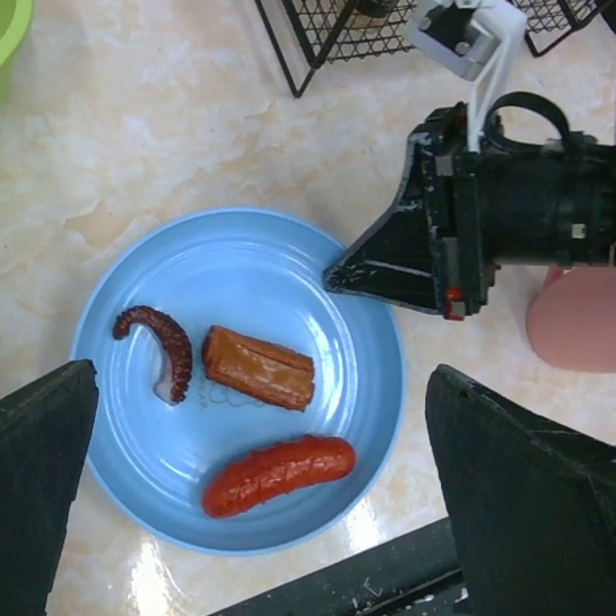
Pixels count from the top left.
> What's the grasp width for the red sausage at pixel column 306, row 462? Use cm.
2.7 cm
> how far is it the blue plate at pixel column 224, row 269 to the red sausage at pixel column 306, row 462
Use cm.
12.7 cm
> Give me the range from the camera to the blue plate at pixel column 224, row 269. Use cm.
35.8 cm
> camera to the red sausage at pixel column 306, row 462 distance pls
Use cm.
32.6 cm
